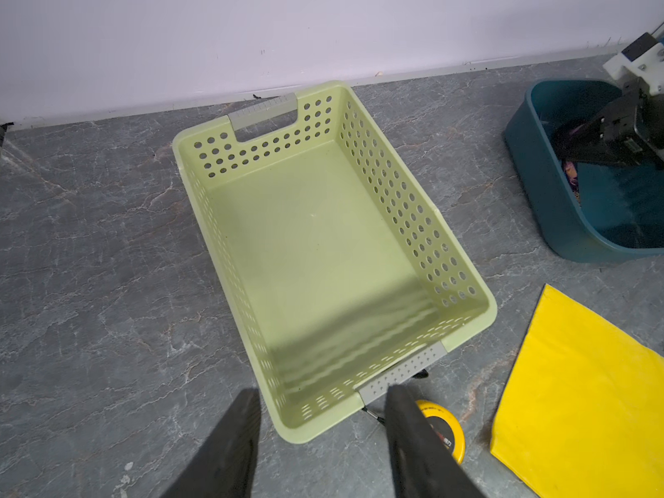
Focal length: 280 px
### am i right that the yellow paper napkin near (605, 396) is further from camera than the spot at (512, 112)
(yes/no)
No

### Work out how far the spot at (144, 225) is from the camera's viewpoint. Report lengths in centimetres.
I'd estimate 33.2 centimetres.

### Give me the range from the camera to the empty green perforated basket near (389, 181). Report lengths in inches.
That's 12.8 inches.

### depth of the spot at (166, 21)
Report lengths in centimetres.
Roughly 33.6 centimetres.

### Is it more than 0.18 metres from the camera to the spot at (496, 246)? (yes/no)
Yes

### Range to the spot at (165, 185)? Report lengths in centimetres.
Roughly 35.5 centimetres from the viewpoint.

